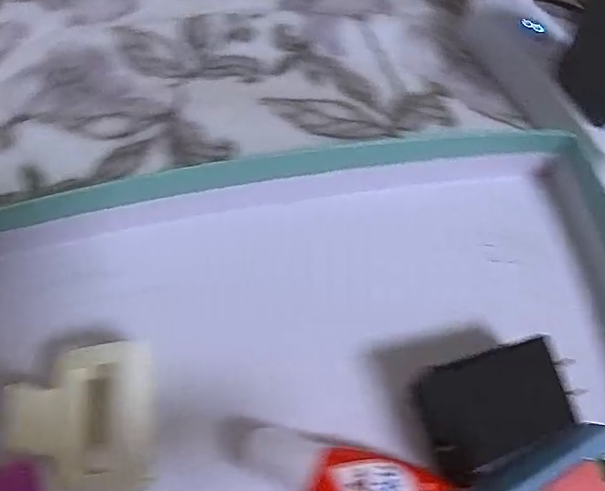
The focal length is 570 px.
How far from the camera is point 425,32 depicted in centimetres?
30.5

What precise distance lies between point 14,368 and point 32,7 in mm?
233

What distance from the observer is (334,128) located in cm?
26.5

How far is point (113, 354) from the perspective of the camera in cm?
17.2

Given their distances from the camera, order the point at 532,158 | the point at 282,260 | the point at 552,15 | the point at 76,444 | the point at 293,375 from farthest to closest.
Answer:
the point at 552,15
the point at 532,158
the point at 282,260
the point at 293,375
the point at 76,444

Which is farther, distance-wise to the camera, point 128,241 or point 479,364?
point 128,241

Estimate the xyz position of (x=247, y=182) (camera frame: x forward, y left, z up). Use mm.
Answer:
(225, 22, 25)

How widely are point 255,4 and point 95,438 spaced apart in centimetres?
25.0

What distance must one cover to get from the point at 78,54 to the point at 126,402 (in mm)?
205

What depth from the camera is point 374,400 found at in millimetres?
203

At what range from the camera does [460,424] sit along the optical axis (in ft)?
0.560

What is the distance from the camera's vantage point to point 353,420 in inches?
7.81

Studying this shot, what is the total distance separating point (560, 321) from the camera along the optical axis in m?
0.226

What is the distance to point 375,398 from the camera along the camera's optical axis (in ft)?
0.667

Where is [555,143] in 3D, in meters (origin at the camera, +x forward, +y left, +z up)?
(0.244, -0.119, 0.050)

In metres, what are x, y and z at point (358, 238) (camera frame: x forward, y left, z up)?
(0.234, -0.023, 0.003)

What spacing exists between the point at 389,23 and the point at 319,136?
0.326 ft

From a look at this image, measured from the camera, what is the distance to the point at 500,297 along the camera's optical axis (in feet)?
0.749

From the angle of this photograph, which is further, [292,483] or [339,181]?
[339,181]

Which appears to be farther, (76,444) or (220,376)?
(220,376)

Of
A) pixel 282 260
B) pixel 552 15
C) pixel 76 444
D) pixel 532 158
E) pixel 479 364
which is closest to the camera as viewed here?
pixel 76 444

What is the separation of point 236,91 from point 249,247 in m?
0.089

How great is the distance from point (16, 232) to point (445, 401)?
17.6 cm
